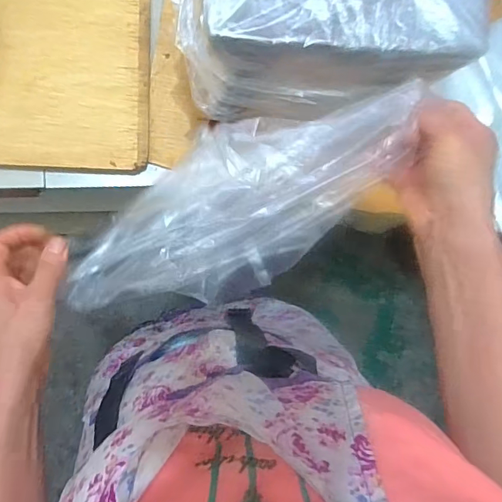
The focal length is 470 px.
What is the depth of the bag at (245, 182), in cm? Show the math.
Endpoints: (67, 302), (425, 87)
Real span ≈ 34.5 cm
Span in pixels = √((425 − 67)² + (302 − 87)²) = 418 px
Distance from the camera = focal length × real span ÷ span in pixels = 470 × 34.5 ÷ 418 = 38.8 cm
